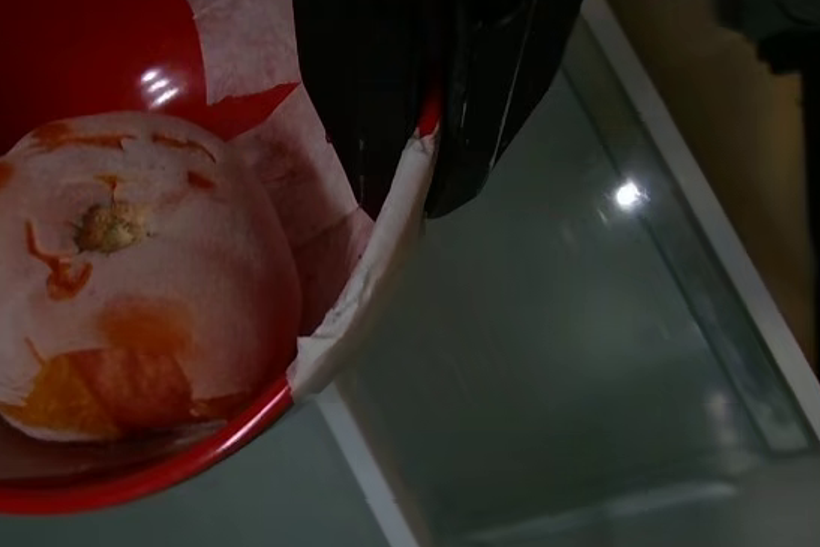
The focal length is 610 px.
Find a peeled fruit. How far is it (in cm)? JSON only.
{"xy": [119, 286], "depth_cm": 9.7}
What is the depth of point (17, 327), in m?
0.098
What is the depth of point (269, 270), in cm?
10.6
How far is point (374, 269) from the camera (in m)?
0.073
